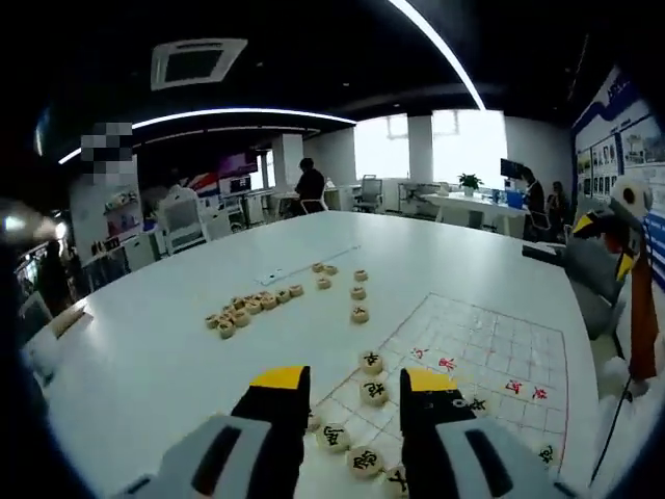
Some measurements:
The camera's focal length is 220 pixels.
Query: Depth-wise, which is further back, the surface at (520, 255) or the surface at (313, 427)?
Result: surface at (520, 255)
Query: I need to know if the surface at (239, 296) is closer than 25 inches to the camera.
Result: Yep.
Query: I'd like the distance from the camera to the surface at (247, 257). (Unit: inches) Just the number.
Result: 23.0
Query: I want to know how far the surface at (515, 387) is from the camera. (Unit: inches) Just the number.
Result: 6.2
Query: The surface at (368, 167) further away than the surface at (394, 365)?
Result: Yep.
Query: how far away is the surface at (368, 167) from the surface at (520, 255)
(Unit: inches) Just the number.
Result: 217.1
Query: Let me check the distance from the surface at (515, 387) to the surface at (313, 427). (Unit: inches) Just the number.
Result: 8.2
